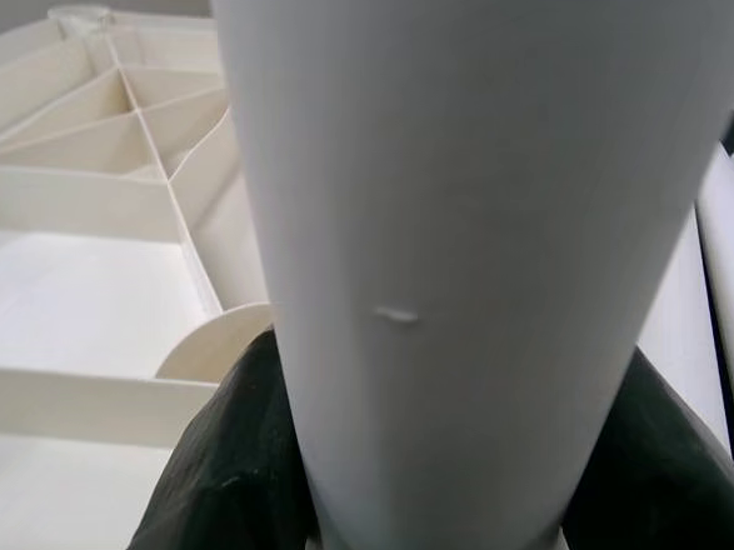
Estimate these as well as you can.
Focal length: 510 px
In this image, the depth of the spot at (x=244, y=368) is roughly 6.7 cm.
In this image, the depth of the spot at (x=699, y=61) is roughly 4.2 cm.
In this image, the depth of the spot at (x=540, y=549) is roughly 6.3 cm.
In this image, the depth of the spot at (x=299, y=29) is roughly 4.4 cm.
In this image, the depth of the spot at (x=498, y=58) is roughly 4.1 cm.
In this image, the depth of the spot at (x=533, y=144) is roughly 4.4 cm.
